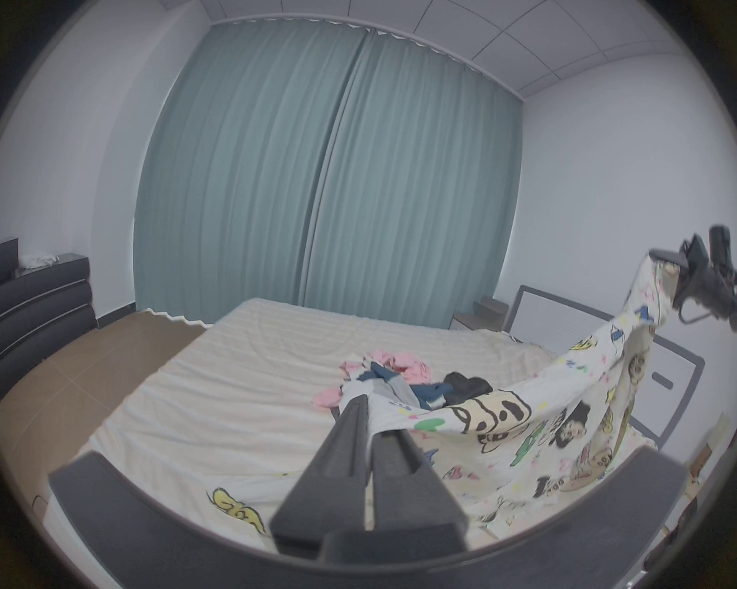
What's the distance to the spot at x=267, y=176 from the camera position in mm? About 1155 millimeters from the camera.
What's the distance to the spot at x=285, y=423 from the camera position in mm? About 404 millimeters from the camera.
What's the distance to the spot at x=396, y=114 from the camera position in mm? About 1157 millimeters from the camera.
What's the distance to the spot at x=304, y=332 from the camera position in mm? About 883 millimeters from the camera.
